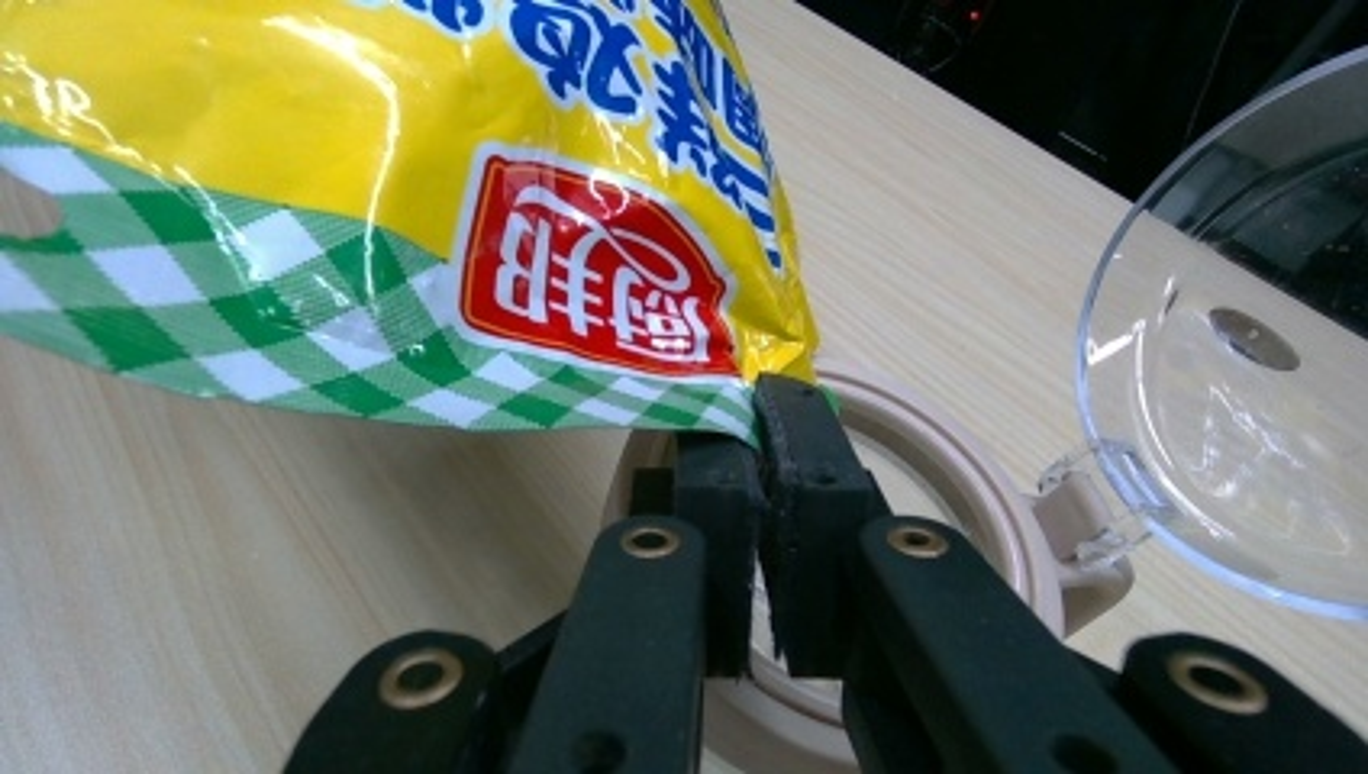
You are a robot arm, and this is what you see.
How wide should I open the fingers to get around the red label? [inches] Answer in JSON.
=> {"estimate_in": 0.9}
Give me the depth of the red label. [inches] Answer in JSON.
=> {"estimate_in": 3.6}
